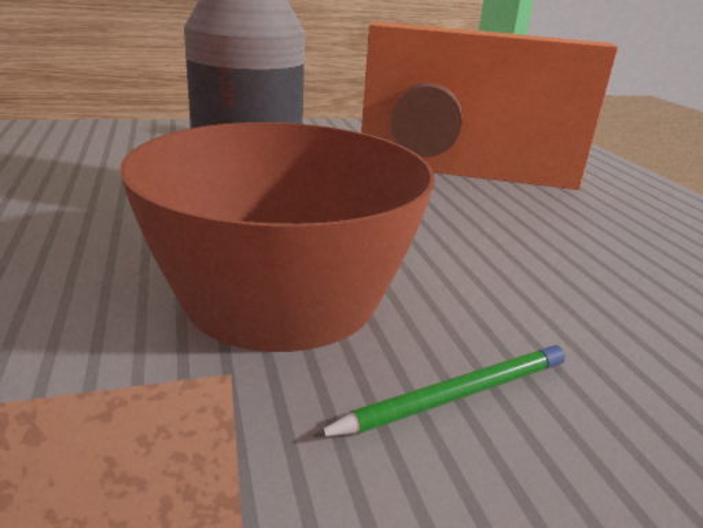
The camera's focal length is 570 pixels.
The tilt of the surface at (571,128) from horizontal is 90 degrees.
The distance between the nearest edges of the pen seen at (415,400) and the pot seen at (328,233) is 1.5 inches.
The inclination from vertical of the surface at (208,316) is 20 degrees.
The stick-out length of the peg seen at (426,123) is 0.7 inches.
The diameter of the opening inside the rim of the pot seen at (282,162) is 4.9 inches.
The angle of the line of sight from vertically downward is 62 degrees.
